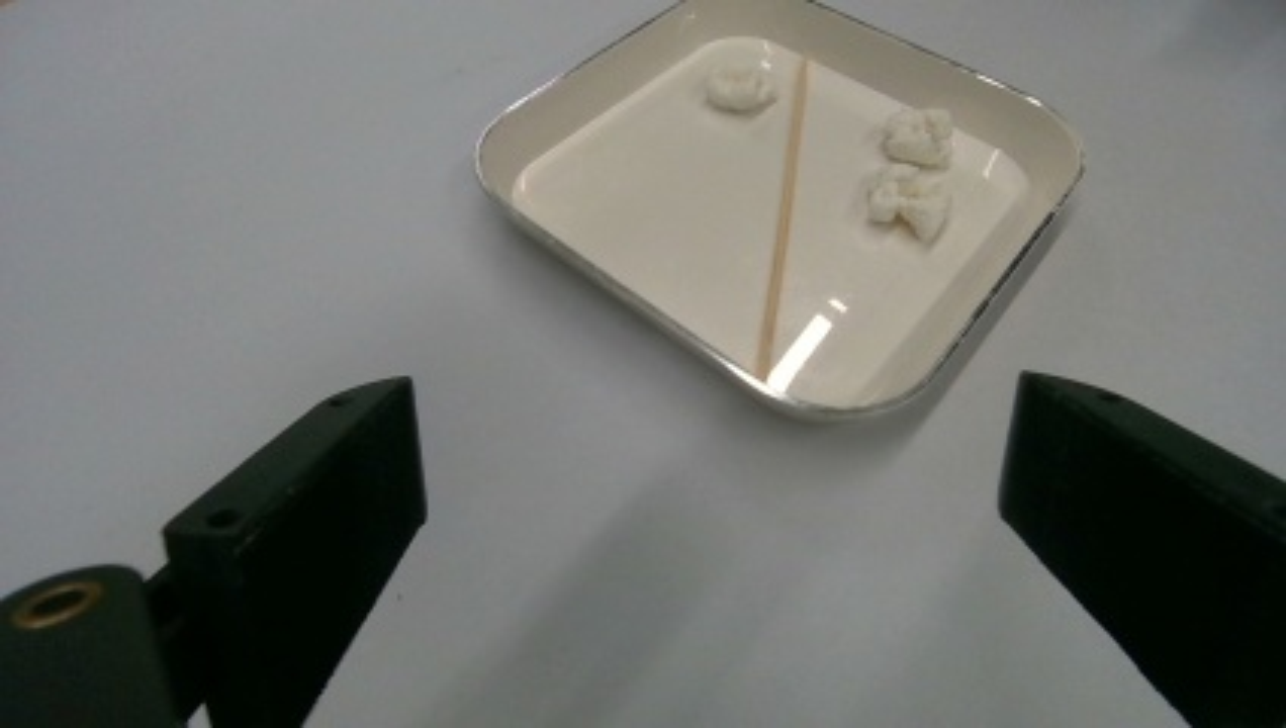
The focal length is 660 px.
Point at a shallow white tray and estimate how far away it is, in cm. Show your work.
Pixel: (635, 177)
Endpoints: (613, 47), (982, 308)
Apparent span = √((982 − 613)² + (308 − 47)²) = 452 px
Actual span ≈ 15.1 cm
Distance = focal length × actual span / apparent span = 660 × 15.1 / 452 = 22.0 cm
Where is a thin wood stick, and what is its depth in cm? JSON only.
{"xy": [802, 77], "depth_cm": 24.9}
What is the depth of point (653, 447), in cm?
16.8
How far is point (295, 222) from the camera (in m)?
0.21
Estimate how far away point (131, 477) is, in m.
0.16
